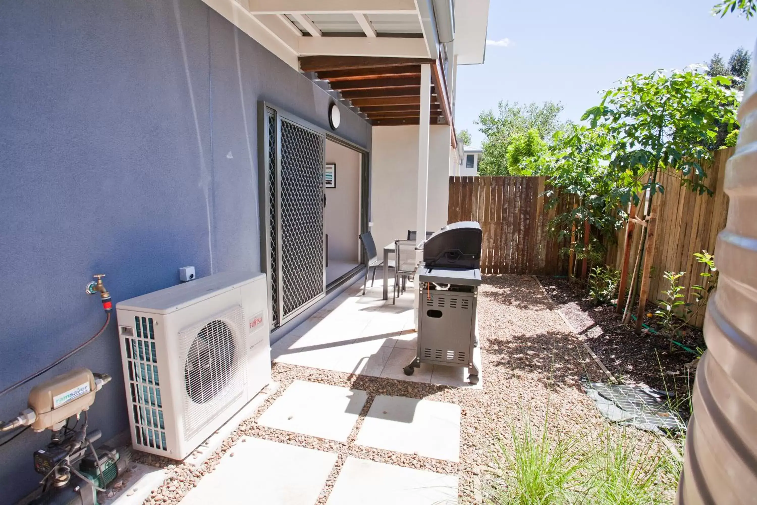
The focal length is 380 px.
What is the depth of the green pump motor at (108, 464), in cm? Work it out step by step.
Opposite edges: (91, 478), (125, 448)
Physical size ≈ 20.7 cm
Size in pixels = √((125 - 91)² + (478 - 448)²) = 45 px
Distance = focal length · physical size / size in pixels = 380 · 20.7 / 45 = 174.8 cm
